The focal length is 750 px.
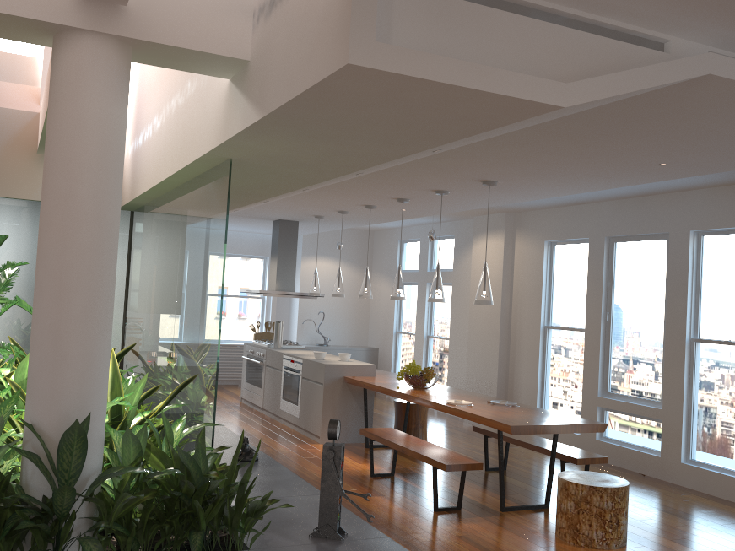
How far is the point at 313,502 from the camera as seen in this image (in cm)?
420

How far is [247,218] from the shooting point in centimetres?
1000

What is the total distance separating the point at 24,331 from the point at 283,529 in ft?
14.3

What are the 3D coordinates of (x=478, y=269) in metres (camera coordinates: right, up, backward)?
(1.45, 0.08, -9.77)

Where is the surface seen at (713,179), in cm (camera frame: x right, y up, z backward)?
(292, 81, -637)

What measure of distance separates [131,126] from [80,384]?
13.9 ft

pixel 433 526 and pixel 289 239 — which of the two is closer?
pixel 433 526

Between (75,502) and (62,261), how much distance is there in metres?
0.99

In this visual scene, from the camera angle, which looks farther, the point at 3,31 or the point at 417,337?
the point at 417,337

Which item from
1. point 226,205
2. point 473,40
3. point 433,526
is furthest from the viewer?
point 433,526

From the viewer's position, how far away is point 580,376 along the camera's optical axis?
8248 millimetres

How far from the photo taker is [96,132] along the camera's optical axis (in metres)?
3.11

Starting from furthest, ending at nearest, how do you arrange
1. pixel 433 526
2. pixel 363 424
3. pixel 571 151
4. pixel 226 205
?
pixel 363 424 > pixel 433 526 > pixel 571 151 > pixel 226 205

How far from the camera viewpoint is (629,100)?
11.6ft

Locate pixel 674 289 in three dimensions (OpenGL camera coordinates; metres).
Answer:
(2.88, -0.13, -7.08)

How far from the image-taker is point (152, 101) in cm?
581

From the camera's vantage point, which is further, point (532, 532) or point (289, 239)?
point (289, 239)

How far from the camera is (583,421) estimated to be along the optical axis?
567cm

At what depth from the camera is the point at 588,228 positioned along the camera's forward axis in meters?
8.16

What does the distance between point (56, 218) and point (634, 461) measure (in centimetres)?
616

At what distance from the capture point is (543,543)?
4.92 m

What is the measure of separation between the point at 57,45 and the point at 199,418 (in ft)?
7.28

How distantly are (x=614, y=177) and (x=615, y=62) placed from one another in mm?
2637
